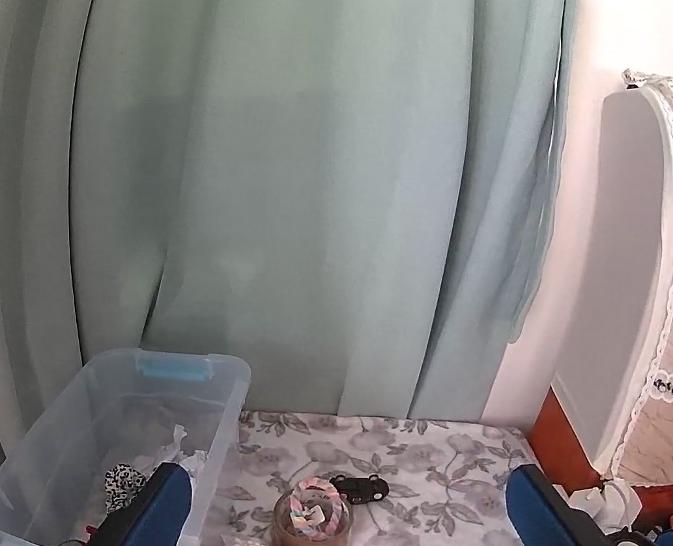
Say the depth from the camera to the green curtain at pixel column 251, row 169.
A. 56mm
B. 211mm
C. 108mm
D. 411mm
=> D.
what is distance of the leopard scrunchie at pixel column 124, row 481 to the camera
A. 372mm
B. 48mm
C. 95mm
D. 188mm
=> A.
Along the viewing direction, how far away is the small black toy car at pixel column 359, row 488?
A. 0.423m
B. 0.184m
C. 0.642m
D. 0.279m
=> A.
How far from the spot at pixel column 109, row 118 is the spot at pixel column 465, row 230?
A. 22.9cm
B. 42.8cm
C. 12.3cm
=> B.
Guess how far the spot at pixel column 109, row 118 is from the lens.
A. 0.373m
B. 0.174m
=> A.
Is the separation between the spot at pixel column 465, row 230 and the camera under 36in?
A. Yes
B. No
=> A.
